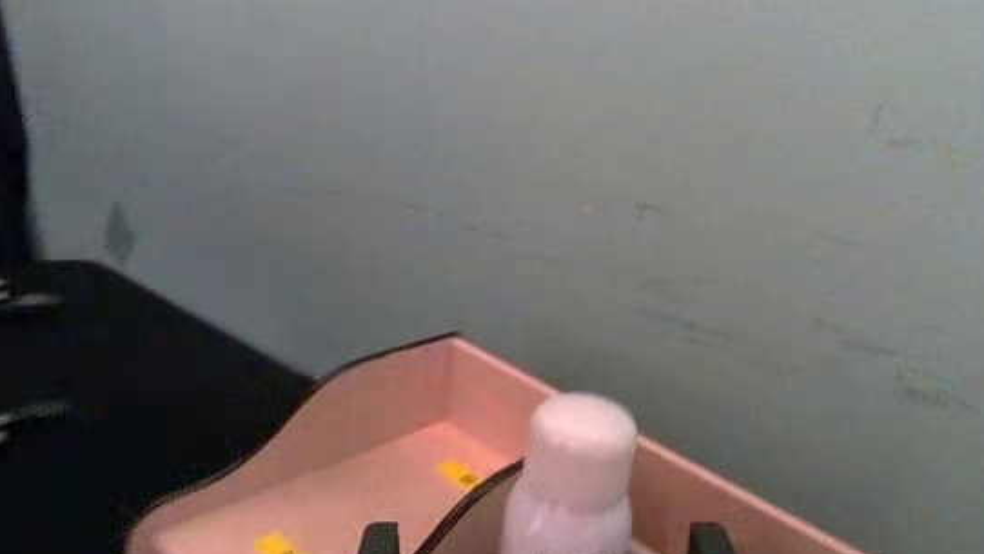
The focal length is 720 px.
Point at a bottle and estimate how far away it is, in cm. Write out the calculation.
Position in the image: (565, 536)
Edge pixels: (504, 523), (626, 550)
Span in the image = √((626 - 504)² + (550 - 523)²) = 125 px
Real span ≈ 4.2 cm
Distance = focal length · real span / span in the image = 720 · 4.2 / 125 = 24.2 cm
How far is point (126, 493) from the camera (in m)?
0.462
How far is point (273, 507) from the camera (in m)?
0.338
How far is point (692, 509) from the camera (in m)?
0.315
